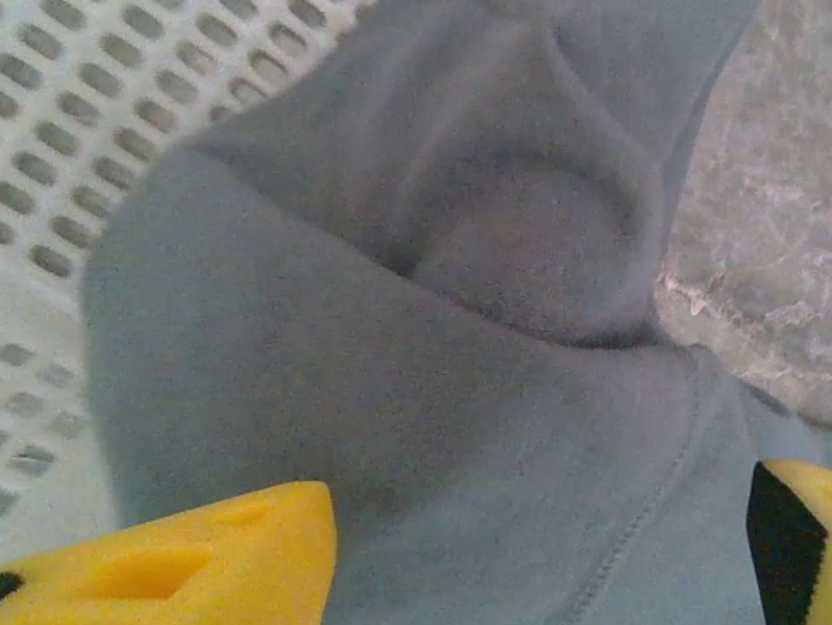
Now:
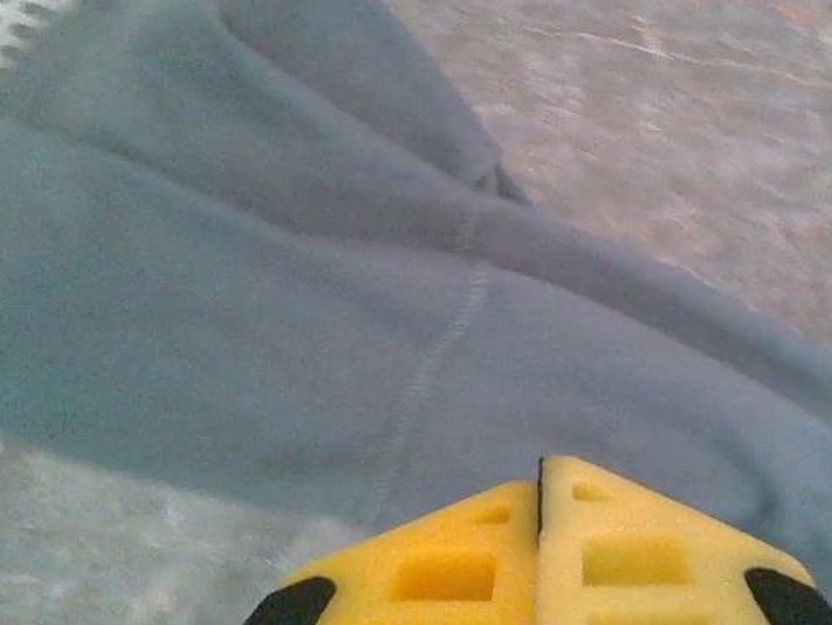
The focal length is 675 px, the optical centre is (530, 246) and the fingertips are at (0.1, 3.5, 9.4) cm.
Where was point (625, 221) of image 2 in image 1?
out of view
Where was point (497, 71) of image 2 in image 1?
[801, 145]
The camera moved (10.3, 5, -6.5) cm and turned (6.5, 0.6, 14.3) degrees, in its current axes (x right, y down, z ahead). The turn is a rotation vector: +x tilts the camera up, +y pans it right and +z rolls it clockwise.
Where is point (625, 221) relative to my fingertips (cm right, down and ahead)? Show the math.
In image 1: out of view, so can't triangulate
Depth by eye: about 32.6 cm
Right of the camera = (x - centre x) * depth / focal length = (625 - 530) * 32.6 / 675 = 4.6 cm
Down from the camera = (y - centre y) * depth / focal length = (221 - 246) * 32.6 / 675 = -1.2 cm
From the fingertips = (right, down, depth) - fingertips = (4.6, -1.2, 32.6) - (0.1, 3.5, 9.4) = (4.5, -4.7, 23.2) cm
Between the fingers? no
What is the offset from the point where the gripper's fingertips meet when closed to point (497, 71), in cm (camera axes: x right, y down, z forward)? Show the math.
In image 1: (801, 145)
Lens distortion: small
With the camera's turn undone = (801, 145) rotated by (-6.5, -0.6, -14.3) degrees = (765, 160)
Parallax in x = 765 - 497 = 268 px
Pixels from centre = 765 - 530 = 235 px
Depth = (focal length * move right - pixels from centre * move ahead) / parallax = (675 * 10.3 - 235 * (-6.5)) / 268 = (6952.5 - (-1527.5)) / 268 = 8480 / 268 = 31.6 cm
Right of the camera = (x - centre x) * depth / focal length = (497 - 530) * 31.6 / 675 = -1.5 cm
Down from the camera = (y - centre y) * depth / focal length = (71 - 246) * 31.6 / 675 = -8.2 cm
From the fingertips = (right, down, depth) - fingertips = (-1.5, -8.2, 31.6) - (0.1, 3.5, 9.4) = (-1.6, -11.7, 22.2) cm
Between the fingers? no
